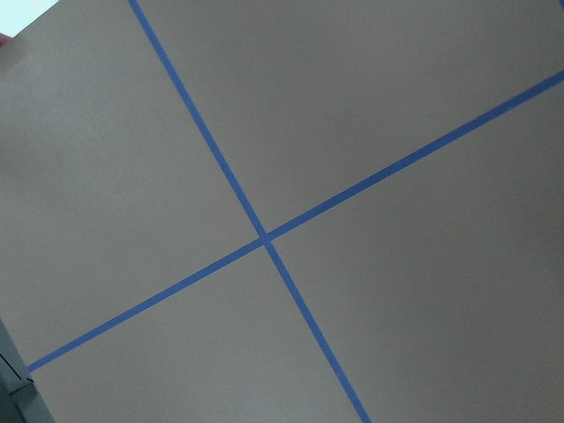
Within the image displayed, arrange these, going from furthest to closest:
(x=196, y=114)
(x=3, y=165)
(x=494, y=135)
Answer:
1. (x=3, y=165)
2. (x=196, y=114)
3. (x=494, y=135)

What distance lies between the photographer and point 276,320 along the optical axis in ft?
1.606

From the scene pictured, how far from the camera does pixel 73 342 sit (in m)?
0.544

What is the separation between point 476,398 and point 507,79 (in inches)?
13.63

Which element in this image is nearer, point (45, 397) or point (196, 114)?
point (196, 114)

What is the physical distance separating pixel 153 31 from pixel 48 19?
5.76 inches

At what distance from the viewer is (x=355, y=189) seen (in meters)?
0.460

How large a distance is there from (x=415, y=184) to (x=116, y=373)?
0.444 m

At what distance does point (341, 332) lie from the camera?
476 mm

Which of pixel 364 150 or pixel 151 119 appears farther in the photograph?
pixel 151 119

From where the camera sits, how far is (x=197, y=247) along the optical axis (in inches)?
19.70

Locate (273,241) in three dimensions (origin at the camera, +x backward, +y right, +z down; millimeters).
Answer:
(-482, -10, 33)

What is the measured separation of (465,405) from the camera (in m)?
0.456

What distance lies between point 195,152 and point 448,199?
0.294 metres

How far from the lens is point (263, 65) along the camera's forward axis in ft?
1.534

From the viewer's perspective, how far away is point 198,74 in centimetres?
48.3

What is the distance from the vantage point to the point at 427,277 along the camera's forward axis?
0.453m

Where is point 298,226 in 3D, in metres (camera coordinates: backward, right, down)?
(-0.475, 0.019, 0.016)

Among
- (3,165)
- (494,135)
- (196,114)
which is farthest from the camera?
(3,165)

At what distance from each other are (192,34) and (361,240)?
1.017ft

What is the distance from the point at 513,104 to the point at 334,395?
37.8 cm

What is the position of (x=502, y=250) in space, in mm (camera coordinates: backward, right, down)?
(-436, 236, 40)

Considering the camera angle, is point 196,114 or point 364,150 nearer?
point 364,150
